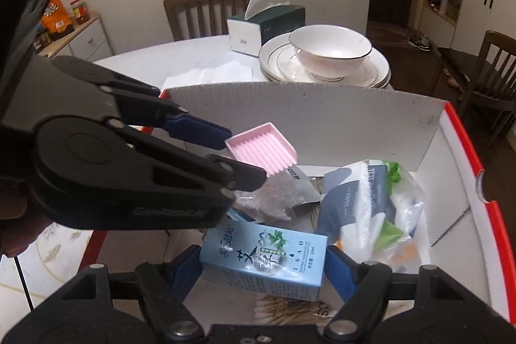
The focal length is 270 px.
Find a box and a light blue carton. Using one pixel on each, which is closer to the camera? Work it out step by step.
Box: at (379, 110), depth: about 23.1 cm
Light blue carton: at (265, 264), depth: about 12.7 cm
Comparison: 12.7 < 23.1
Closer: light blue carton
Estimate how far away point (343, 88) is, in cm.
22.0
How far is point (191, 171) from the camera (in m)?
0.119
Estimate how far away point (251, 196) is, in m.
0.226
